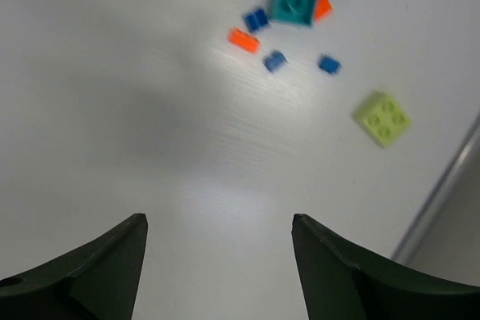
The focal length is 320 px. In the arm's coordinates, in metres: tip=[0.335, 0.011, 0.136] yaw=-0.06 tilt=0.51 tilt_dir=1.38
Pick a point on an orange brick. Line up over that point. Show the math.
Orange brick: pixel (239, 37)
Spot straight below the gripper: (207, 137)
Gap right in the image ≈ 0.028 m
Gap up in the image ≈ 0.085 m
Image right, in the arm's axes = (cos(yaw), sin(yaw)) = (cos(-0.06), sin(-0.06)) = (0.998, -0.060)
Image up, in the arm's axes = (-sin(yaw), cos(yaw)) = (0.060, 0.998)
Move = gap right * image right + gap up * image up = 0.028 * (0.998, -0.060) + 0.085 * (0.060, 0.998) = (0.033, 0.083) m
Goal = tip + move = (0.335, 0.011) + (0.033, 0.083) = (0.368, 0.094) m
Length of the move = sqrt(0.033^2 + 0.083^2) = 0.089 m
Lined up to begin with (within 0.02 m)? 0.089 >= 0.02, so no
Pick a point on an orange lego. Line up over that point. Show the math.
Orange lego: pixel (325, 8)
Spot straight below the gripper: (207, 137)
Gap right in the image ≈ 0.099 m
Gap up in the image ≈ 0.107 m
Image right, in the arm's axes = (cos(yaw), sin(yaw)) = (cos(-0.06), sin(-0.06)) = (0.998, -0.060)
Image up, in the arm's axes = (-sin(yaw), cos(yaw)) = (0.060, 0.998)
Move = gap right * image right + gap up * image up = 0.099 * (0.998, -0.060) + 0.107 * (0.060, 0.998) = (0.105, 0.101) m
Goal = tip + move = (0.335, 0.011) + (0.105, 0.101) = (0.440, 0.112) m
Length of the move = sqrt(0.105^2 + 0.101^2) = 0.146 m
Lined up to begin with (within 0.02 m)? 0.146 >= 0.02, so no
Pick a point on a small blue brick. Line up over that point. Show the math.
Small blue brick: pixel (328, 63)
Spot straight below the gripper: (207, 137)
Gap right in the image ≈ 0.105 m
Gap up in the image ≈ 0.064 m
Image right, in the arm's axes = (cos(yaw), sin(yaw)) = (cos(-0.06), sin(-0.06)) = (0.998, -0.060)
Image up, in the arm's axes = (-sin(yaw), cos(yaw)) = (0.060, 0.998)
Move = gap right * image right + gap up * image up = 0.105 * (0.998, -0.060) + 0.064 * (0.060, 0.998) = (0.109, 0.058) m
Goal = tip + move = (0.335, 0.011) + (0.109, 0.058) = (0.444, 0.069) m
Length of the move = sqrt(0.109^2 + 0.058^2) = 0.123 m
Lined up to begin with (within 0.02 m)? 0.123 >= 0.02, so no
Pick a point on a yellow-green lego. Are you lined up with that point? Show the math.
Yellow-green lego: pixel (380, 116)
Spot straight below the gripper: (207, 137)
Gap right in the image ≈ 0.153 m
Gap up in the image ≈ 0.020 m
Image right, in the arm's axes = (cos(yaw), sin(yaw)) = (cos(-0.06), sin(-0.06)) = (0.998, -0.060)
Image up, in the arm's axes = (-sin(yaw), cos(yaw)) = (0.060, 0.998)
Move = gap right * image right + gap up * image up = 0.153 * (0.998, -0.060) + 0.020 * (0.060, 0.998) = (0.154, 0.011) m
Goal = tip + move = (0.335, 0.011) + (0.154, 0.011) = (0.489, 0.022) m
Length of the move = sqrt(0.154^2 + 0.011^2) = 0.154 m
Lined up (within 0.02 m)? 0.154 >= 0.02, so no
